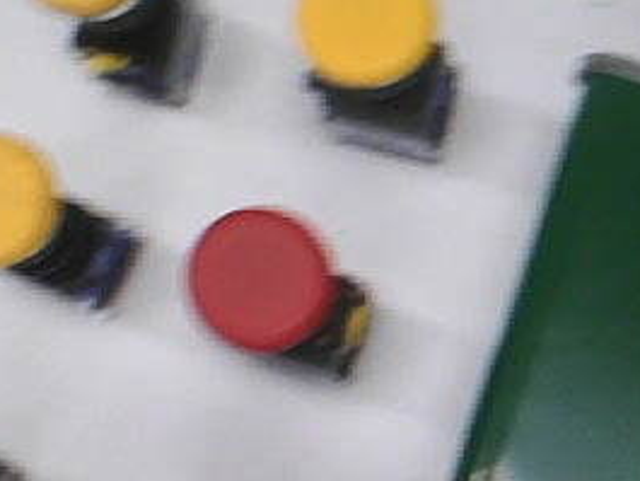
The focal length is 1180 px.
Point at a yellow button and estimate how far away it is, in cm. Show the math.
Position in the image: (368, 18)
Opposite edges: (299, 30), (435, 7)
Apparent size = sqrt((435 - 299)**2 + (30 - 7)**2) = 138 px
Physical size ~ 3.6 cm
Depth = focal length * physical size / apparent size = 1180 * 3.6 / 138 = 30.8 cm
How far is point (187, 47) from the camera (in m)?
0.374
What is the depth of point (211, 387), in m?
0.365
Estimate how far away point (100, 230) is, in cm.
35.0
